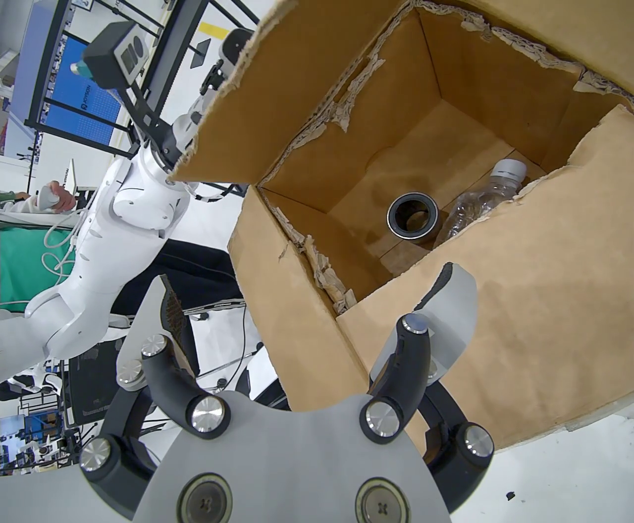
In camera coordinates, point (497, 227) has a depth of 14 cm.
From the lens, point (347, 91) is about 23 cm away.
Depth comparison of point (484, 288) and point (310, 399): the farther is point (310, 399).
